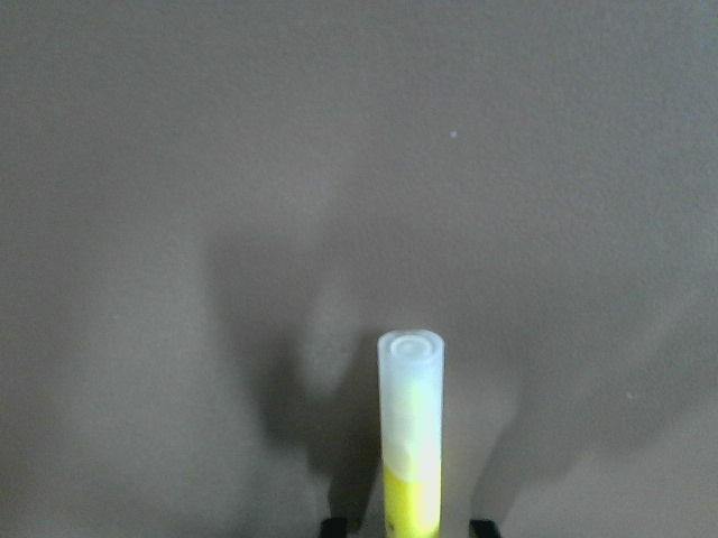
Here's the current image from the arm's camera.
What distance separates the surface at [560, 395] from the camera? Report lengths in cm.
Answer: Roughly 13.9 cm from the viewpoint.
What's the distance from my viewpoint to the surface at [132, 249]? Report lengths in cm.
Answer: I'd estimate 12.5 cm.
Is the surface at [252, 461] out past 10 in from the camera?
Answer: No
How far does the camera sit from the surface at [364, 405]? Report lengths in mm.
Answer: I'd estimate 141 mm.
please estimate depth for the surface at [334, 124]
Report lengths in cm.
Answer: Looks like 11.2 cm.
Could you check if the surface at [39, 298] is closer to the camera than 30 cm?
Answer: Yes
